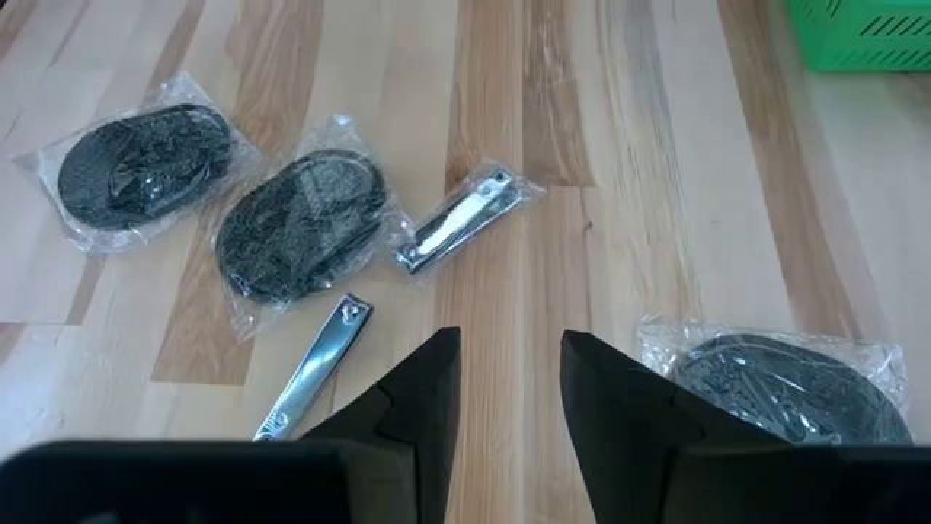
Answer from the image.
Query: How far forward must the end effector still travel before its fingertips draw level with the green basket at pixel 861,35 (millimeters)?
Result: 195 mm
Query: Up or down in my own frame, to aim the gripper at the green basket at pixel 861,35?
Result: Up
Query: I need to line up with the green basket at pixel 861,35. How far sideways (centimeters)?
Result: Right 21.0 cm
